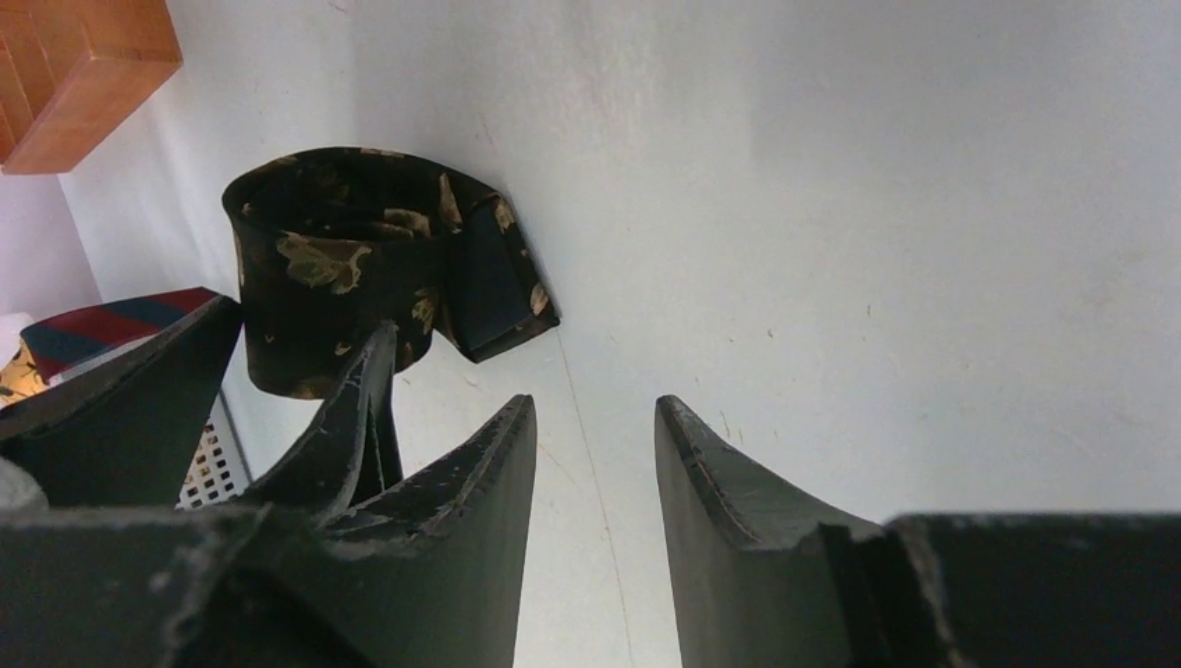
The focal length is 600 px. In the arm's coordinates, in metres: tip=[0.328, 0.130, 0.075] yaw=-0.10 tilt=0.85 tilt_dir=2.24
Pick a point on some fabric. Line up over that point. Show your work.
Fabric: pixel (400, 221)
Where the gripper would land: (721, 338)
Offset right in the picture ≈ -0.138 m
Offset up in the picture ≈ 0.031 m
Picture right, in the arm's axes = (cos(yaw), sin(yaw)) = (cos(-0.10), sin(-0.10)) = (0.995, -0.100)
Picture up, in the arm's axes = (-sin(yaw), cos(yaw)) = (0.100, 0.995)
Move = offset right * picture right + offset up * picture up = -0.138 * (0.995, -0.100) + 0.031 * (0.100, 0.995) = (-0.134, 0.045) m
Target = tip + move = (0.328, 0.130) + (-0.134, 0.045) = (0.194, 0.175) m
Length of the move = sqrt((-0.134)^2 + 0.045^2) = 0.141 m
Lined up before the move (within 0.02 m)? 0.141 >= 0.02, so no
